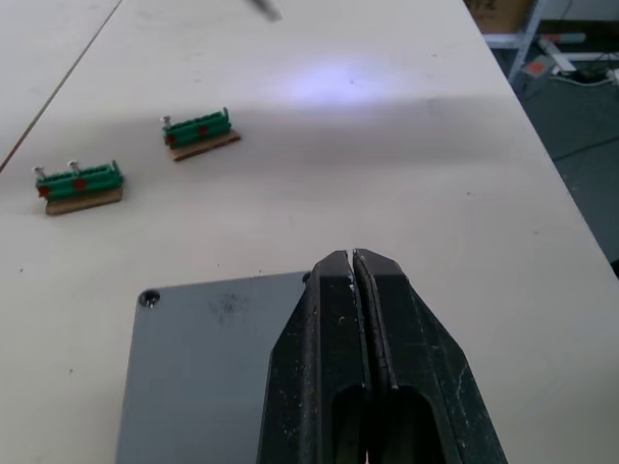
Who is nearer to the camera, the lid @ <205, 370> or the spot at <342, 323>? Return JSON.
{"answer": "spot at <342, 323>"}
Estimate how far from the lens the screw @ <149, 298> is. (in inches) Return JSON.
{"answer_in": 5.9}
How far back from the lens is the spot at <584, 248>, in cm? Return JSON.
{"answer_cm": 23.9}
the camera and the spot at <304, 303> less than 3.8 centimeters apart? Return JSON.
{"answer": false}
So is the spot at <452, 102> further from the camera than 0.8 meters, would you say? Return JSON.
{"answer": false}
